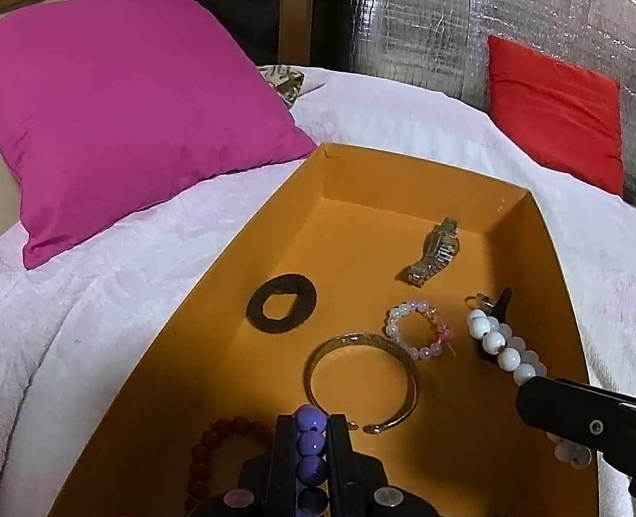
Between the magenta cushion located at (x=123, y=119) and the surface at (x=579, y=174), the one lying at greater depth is the surface at (x=579, y=174).
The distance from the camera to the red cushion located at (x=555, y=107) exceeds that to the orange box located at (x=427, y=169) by 42 centimeters.
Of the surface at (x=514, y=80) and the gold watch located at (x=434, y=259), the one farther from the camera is the surface at (x=514, y=80).
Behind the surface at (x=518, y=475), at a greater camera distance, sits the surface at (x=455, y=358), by 6 centimeters.
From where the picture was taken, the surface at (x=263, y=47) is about 83 centimeters away.
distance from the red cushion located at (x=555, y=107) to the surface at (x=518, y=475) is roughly 91 centimeters
